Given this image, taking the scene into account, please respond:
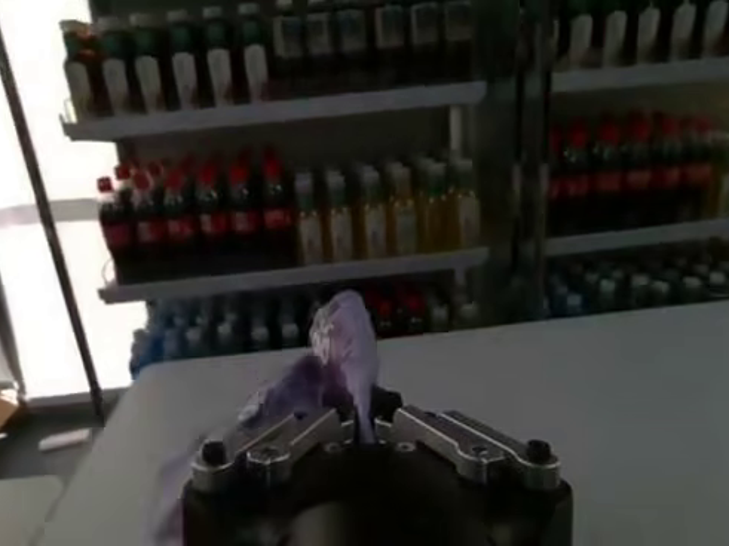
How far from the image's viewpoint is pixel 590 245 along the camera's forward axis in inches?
46.62

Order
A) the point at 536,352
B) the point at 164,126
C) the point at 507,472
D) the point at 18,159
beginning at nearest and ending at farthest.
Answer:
the point at 507,472 < the point at 536,352 < the point at 164,126 < the point at 18,159

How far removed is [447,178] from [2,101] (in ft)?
4.628

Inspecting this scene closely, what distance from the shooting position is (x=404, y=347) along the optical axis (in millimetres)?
588

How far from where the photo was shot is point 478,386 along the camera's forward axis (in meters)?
0.505

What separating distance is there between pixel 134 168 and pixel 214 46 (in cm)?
40.5

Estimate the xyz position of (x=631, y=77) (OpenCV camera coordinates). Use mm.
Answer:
(576, -421, 1102)

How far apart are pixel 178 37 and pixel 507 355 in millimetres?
890

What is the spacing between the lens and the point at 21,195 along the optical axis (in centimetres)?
155.4

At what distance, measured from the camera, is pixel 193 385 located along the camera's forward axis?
0.534 m

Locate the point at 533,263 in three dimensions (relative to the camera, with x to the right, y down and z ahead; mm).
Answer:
(351, -20, 1049)

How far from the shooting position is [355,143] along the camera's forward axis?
1365 mm

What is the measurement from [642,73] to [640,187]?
0.247m

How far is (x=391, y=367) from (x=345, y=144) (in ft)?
3.078

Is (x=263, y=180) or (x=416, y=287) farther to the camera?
(x=416, y=287)

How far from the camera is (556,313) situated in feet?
4.139

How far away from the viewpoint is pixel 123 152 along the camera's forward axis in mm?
1309

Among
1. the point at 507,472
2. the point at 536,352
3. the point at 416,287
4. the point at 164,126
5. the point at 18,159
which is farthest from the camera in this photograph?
the point at 18,159

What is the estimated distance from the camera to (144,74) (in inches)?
38.61

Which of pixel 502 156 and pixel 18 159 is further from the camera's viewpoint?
pixel 18 159

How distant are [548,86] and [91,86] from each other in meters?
0.926

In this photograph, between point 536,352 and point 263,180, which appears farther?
point 263,180

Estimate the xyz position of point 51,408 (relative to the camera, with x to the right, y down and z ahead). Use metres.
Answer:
(-1.239, 0.537, 1.835)
